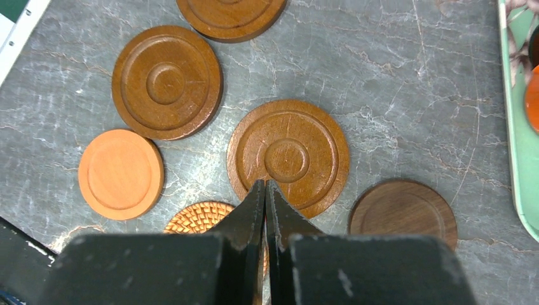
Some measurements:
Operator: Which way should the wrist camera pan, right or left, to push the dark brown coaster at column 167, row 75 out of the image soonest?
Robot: right
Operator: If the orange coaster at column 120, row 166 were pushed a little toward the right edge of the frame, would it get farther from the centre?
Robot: no
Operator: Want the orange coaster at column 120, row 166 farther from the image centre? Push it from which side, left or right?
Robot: right
